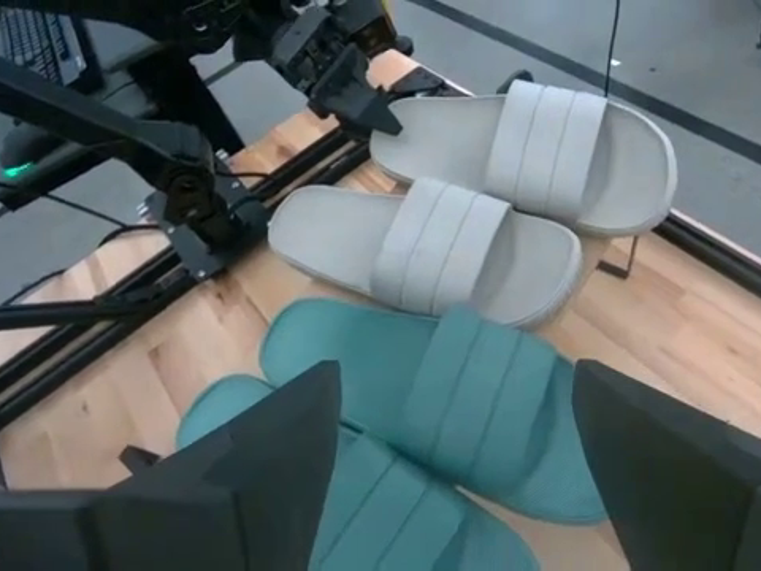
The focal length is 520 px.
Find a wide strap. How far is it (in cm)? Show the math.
Position in the image: (439, 238)
Edge pixels: (409, 310), (462, 187)
Apparent size = sqrt((462 - 409)^2 + (310 - 187)^2) = 134 px
Real size ≈ 9.9 cm
Distance = focal length * real size / apparent size = 520 * 9.9 / 134 = 38.4 cm
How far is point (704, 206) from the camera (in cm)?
153.0
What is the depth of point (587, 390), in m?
0.101
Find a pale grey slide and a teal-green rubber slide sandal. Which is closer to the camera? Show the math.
Pale grey slide: at (549, 148), depth ≈ 35.4 cm
Teal-green rubber slide sandal: at (457, 383), depth ≈ 30.1 cm
Comparison: 30.1 < 35.4
Answer: teal-green rubber slide sandal
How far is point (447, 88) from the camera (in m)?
0.751
